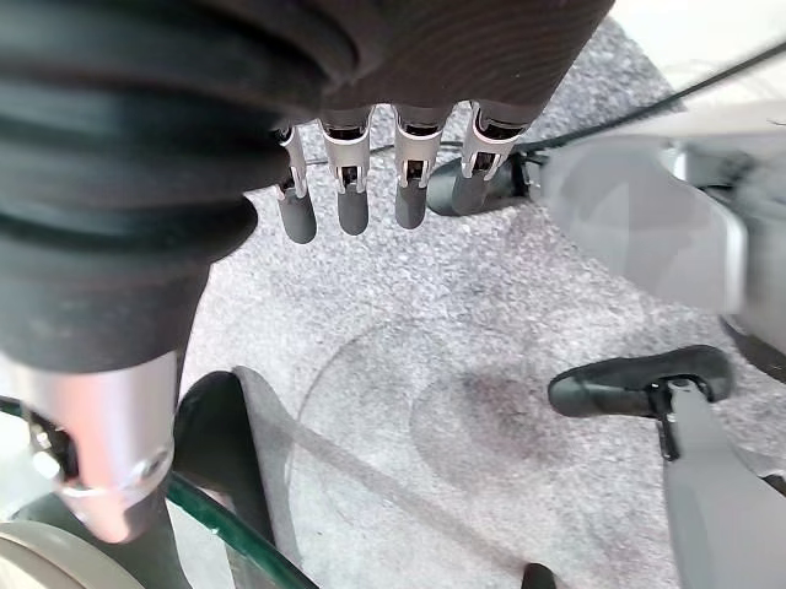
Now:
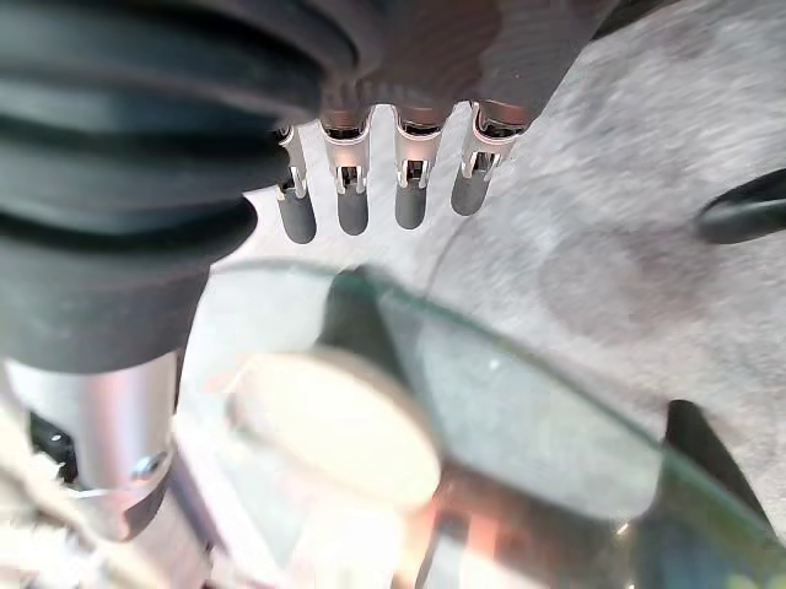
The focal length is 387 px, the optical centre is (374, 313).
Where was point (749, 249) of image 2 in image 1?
[592, 424]
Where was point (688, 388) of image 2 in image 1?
[542, 552]
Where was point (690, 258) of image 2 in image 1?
[543, 422]
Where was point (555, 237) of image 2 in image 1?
[427, 378]
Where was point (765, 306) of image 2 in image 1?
[608, 479]
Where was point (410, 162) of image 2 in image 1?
on the gripper
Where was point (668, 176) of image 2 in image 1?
[525, 343]
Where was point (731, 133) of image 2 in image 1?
[577, 317]
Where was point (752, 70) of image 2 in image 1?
[596, 268]
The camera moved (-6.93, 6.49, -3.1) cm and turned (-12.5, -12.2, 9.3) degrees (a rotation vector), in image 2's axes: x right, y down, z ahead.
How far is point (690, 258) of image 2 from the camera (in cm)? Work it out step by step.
Match in image 1: (543, 422)
Lens distortion: small
Corrected for the turn = (543, 422) rotated by (12.5, 12.2, -9.3) degrees = (656, 305)
Parallax in y = 305 − 258 = 47 px
Pixels from centre = 305 − 313 = -8 px
Depth = (focal length × move down − pixels from centre × move ahead) / parallax = (387 × 6.49 − (-8) × (-3.1)) / 47 = (2511.63 − 24.8) / 47 = 2486.83 / 47 = 52.9 cm
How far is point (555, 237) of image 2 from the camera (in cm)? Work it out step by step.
Match in image 1: (427, 378)
Lens distortion: small
Corrected for the turn = (427, 378) rotated by (12.5, 12.2, -9.3) degrees = (517, 277)
Parallax in y = 277 − 237 = 40 px
Pixels from centre = 277 − 313 = -36 px
Depth = (focal length × move down − pixels from centre × move ahead) / parallax = (387 × 6.49 − (-36) × (-3.1)) / 40 = (2511.63 − 111.6) / 40 = 2400.03 / 40 = 60.0 cm
